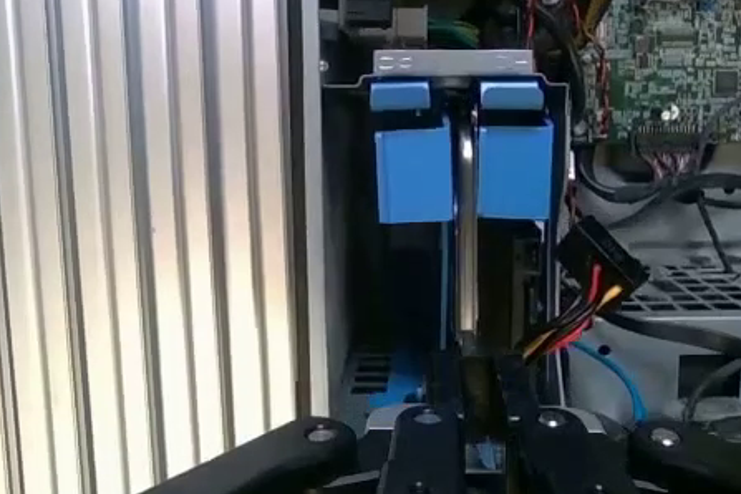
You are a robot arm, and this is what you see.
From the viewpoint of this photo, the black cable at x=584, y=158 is 32.4cm away.
